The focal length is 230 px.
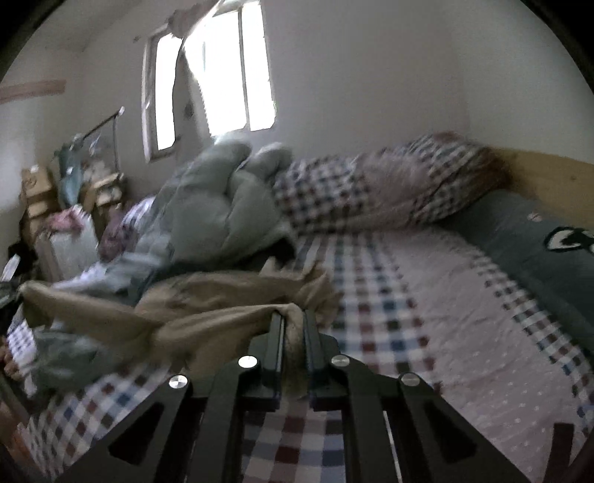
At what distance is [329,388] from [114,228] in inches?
47.07

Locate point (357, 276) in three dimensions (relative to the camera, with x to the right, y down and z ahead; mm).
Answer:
(152, 47, 521)

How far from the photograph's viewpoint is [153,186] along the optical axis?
1.373m

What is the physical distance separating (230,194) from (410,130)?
105.5 centimetres

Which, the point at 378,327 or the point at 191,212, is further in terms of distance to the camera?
the point at 191,212

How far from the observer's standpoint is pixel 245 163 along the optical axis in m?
0.757

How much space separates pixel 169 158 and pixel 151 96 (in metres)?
0.593

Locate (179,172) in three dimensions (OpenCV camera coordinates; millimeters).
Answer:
(-457, -341, 798)

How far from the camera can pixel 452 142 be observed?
694 mm

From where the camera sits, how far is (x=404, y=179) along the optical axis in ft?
2.287

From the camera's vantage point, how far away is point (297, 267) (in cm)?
58.3

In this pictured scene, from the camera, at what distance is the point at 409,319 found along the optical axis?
36.8cm

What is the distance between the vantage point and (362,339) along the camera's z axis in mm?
352

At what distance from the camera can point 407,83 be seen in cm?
89.6

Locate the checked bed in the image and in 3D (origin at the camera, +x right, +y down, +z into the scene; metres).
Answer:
(390, 297), at (0.200, 0.083, 0.435)

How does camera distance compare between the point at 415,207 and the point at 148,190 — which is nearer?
the point at 415,207

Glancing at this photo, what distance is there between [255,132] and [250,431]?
1325 millimetres

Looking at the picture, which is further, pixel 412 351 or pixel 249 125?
pixel 249 125

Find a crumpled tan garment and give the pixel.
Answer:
(208,301)
